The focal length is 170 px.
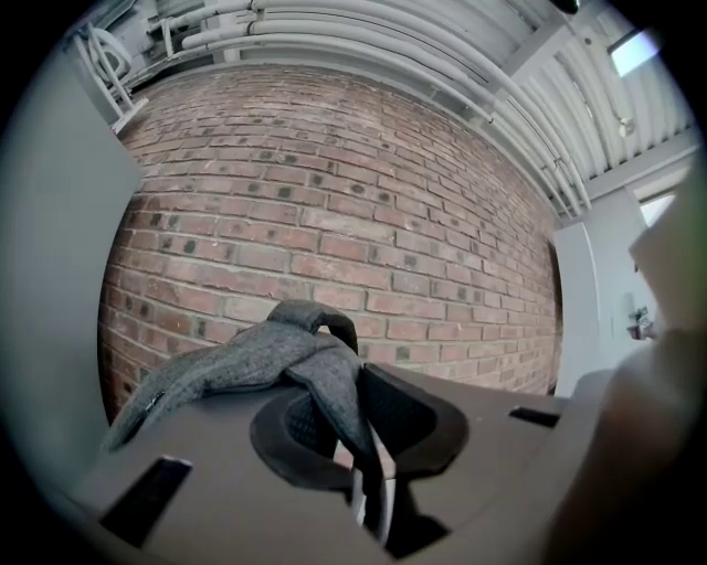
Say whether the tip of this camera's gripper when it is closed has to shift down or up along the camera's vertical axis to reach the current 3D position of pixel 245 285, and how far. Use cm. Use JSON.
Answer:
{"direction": "up", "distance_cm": 4.8}

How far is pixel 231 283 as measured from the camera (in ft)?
1.031

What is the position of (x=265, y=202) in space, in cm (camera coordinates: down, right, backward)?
(-19.6, -21.1, -35.7)

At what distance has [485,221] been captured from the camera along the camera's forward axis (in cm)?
56.2

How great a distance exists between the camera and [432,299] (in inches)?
16.99

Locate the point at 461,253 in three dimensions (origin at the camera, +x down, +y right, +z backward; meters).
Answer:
(-0.097, 0.356, -0.488)

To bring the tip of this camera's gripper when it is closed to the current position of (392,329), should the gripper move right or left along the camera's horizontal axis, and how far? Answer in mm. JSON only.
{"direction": "right", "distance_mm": 89}

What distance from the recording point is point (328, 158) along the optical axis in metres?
0.419

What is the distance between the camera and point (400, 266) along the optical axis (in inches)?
16.49

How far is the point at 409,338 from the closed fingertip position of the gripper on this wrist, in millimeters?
329

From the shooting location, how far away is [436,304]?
43.2cm

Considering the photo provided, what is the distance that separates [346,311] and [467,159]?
0.945m

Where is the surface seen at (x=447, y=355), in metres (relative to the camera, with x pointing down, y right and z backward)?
(0.211, 0.274, -0.421)

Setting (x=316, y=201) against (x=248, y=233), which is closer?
(x=248, y=233)

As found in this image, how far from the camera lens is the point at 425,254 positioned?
1.466 ft

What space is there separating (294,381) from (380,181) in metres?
0.525

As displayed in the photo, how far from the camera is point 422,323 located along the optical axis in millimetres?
412

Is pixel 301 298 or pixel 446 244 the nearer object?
pixel 301 298

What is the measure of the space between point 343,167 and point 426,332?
0.519 meters

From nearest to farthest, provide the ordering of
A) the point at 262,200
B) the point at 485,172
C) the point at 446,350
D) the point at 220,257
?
the point at 220,257 → the point at 262,200 → the point at 446,350 → the point at 485,172

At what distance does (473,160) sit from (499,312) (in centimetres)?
77.3

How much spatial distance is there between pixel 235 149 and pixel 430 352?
806 millimetres

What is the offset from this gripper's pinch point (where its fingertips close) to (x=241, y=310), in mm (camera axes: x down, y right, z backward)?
(5, -242, -202)

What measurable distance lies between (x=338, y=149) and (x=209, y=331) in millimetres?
599

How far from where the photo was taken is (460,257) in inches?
19.02

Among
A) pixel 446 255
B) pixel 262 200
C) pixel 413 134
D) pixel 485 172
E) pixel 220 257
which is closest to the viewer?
pixel 220 257

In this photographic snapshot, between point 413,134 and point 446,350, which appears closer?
point 446,350
